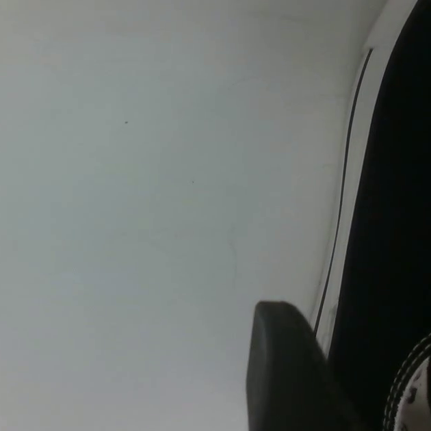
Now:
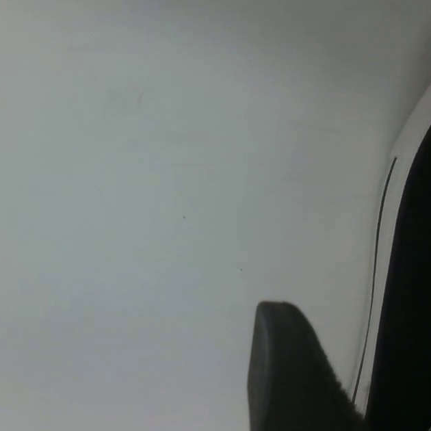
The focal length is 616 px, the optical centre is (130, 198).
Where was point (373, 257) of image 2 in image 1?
[338, 167]
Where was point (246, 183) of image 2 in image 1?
[198, 83]
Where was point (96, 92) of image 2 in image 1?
out of view
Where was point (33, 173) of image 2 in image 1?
out of view
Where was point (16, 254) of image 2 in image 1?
out of view
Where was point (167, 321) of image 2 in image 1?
[108, 244]
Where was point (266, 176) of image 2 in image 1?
[221, 76]
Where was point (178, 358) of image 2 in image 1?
[121, 285]
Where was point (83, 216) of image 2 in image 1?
[6, 124]
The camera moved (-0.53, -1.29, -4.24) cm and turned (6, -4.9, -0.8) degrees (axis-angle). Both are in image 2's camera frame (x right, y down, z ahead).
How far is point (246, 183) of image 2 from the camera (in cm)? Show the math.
Match in image 1: (198, 83)
Lens distortion: small
Without the rotation = (198, 83) rotated by (-6, 4.9, 0.8) degrees = (252, 149)
Parallax in y = 149 - 183 = -34 px
Pixels from centre = 149 - 198 = -49 px
Depth = (focal length * move down - pixels from centre * move ahead) / parallax = (616 * (-1.29) - (-49) * (-4.24)) / (-34) = (-794.64 - 207.76) / (-34) = -1002.4 / (-34) = 29.5 cm
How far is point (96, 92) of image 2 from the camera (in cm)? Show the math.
Match in image 1: out of view, so can't triangulate
Depth by eye ≈ 30.7 cm
